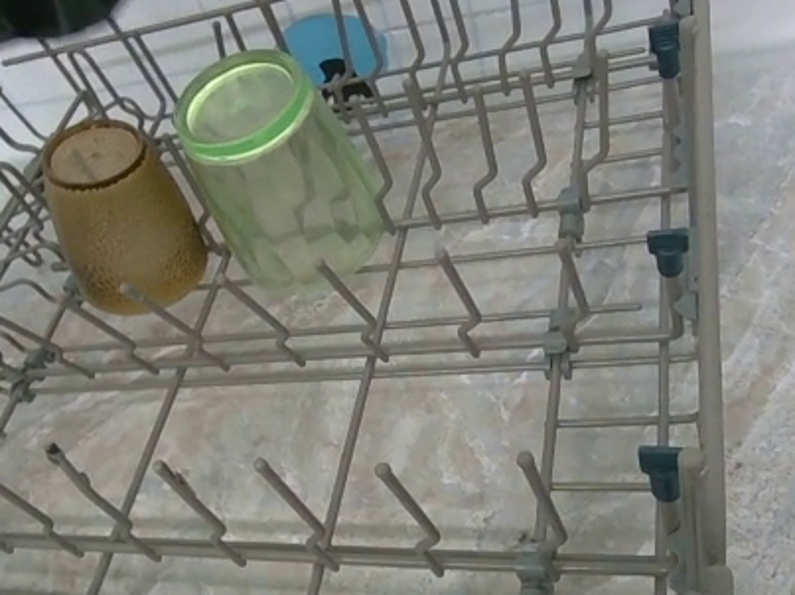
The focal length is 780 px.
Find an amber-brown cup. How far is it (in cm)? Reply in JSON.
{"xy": [127, 233], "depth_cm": 37.7}
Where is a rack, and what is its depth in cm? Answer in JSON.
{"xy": [360, 550], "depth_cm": 34.4}
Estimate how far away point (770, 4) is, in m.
0.459
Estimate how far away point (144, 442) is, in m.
0.430
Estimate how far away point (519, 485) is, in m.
0.342
